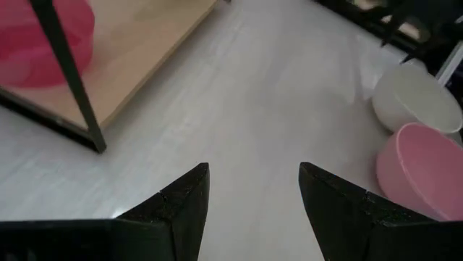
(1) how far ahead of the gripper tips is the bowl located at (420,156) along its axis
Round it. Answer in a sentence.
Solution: The remaining forward travel before the fingers are even with the bowl located at (420,156) is 24 cm.
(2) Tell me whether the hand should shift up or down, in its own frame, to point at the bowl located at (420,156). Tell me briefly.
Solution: Move down.
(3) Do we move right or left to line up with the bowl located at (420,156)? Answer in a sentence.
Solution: To reach the bowl located at (420,156), the hand has to go right.
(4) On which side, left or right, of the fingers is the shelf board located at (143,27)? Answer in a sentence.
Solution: Relative to my fingers, the shelf board located at (143,27) is on my left.
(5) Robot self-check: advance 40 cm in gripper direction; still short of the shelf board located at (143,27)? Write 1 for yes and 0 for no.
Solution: 0
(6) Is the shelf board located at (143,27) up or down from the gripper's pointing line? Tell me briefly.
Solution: Move up.
